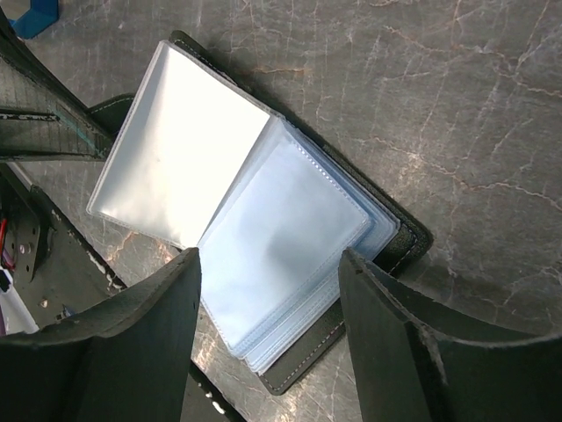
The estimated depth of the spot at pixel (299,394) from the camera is 18 centimetres.
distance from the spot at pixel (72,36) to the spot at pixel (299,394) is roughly 31 centimetres
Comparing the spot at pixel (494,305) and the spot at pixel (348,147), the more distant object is the spot at pixel (348,147).
